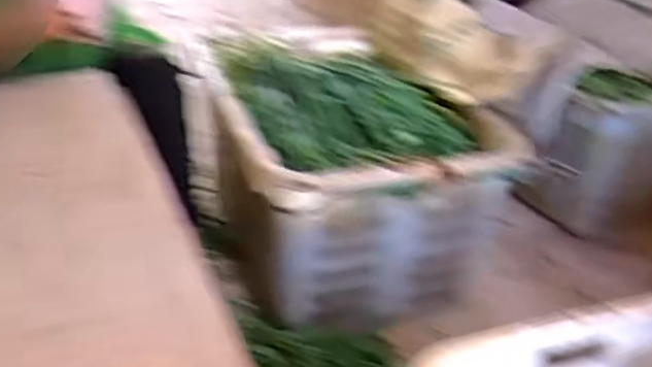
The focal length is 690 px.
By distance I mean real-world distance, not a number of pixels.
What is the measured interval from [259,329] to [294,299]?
9.1cm

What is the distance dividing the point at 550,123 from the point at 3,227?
1.087m

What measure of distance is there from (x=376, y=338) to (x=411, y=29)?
2.051 ft

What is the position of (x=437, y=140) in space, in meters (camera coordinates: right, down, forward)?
(0.189, -0.073, 1.158)

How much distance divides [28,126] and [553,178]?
1.078 meters

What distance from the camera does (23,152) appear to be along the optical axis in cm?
86.4

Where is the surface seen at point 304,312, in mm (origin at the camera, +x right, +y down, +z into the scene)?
(-35, 213, 1141)

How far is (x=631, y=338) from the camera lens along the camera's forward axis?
0.788 meters

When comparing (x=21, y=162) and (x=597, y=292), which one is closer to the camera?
(x=21, y=162)

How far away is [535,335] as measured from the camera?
30.28 inches

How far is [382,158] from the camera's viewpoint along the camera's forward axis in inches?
43.22

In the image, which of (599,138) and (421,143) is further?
(599,138)

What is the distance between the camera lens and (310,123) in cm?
119.7

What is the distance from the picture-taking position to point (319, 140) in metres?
1.156

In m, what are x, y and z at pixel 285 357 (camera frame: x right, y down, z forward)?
(-0.065, 0.284, 1.136)

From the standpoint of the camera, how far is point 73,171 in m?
0.849

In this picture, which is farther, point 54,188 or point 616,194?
point 616,194

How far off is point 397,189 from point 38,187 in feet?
1.666

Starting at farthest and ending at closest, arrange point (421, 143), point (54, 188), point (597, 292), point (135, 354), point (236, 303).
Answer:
point (597, 292) > point (236, 303) > point (421, 143) > point (54, 188) > point (135, 354)

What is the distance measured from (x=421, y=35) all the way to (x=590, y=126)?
38.8cm

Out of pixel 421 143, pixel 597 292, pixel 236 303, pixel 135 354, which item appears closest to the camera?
pixel 135 354

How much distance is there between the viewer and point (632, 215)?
5.437 ft

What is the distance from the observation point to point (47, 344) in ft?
2.087
